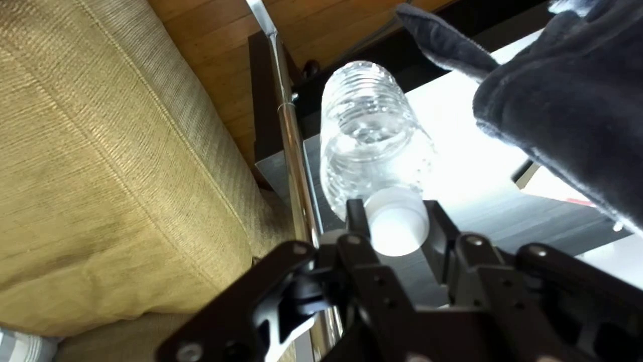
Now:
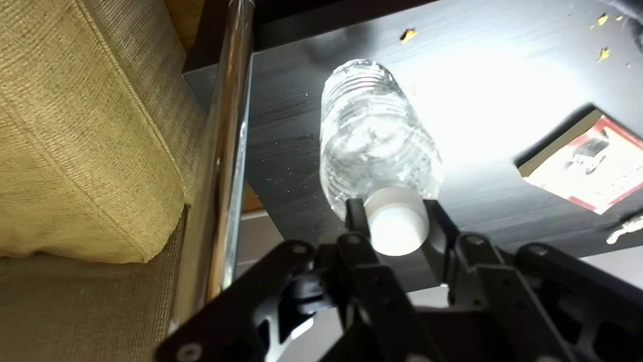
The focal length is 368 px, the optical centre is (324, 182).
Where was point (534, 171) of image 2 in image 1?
[528, 182]
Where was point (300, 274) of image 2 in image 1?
on the gripper
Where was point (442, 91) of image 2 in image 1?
[439, 140]
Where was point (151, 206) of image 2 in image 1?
[232, 261]
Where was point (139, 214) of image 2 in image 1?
[225, 268]
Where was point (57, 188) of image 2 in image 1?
[172, 257]
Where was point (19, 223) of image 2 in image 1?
[142, 289]
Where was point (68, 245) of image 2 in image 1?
[173, 301]
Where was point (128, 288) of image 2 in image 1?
hidden
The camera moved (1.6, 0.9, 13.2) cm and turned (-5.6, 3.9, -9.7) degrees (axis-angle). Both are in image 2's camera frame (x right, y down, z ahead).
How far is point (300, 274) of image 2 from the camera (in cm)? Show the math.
Same point in image 1: it moves with the camera, so can't triangulate
Depth ≈ 11.2 cm
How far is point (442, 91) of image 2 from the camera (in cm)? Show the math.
Same point in image 1: (439, 140)
Lens distortion: small
Corrected for the turn = (439, 140) rotated by (5.6, -3.9, 9.7) degrees = (422, 122)
Shift in y = 122 − 91 = 31 px
Pixels from centre = 122 − 182 = -60 px
Depth = (focal length × move down − pixels from centre × move ahead) ÷ shift = (368 × 0.9 − (-60) × 13.2) ÷ 31 = (331.2 − (-792)) ÷ 31 = 1123.2 ÷ 31 = 36.2 cm
